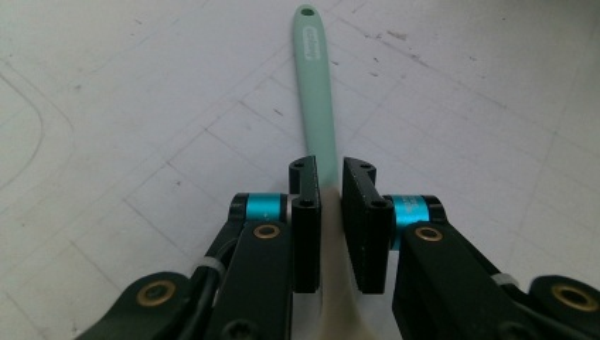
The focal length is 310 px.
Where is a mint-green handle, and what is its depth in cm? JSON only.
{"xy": [312, 58], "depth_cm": 13.8}
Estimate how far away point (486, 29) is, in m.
0.177
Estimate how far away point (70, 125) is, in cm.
11.8
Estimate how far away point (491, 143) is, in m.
0.134
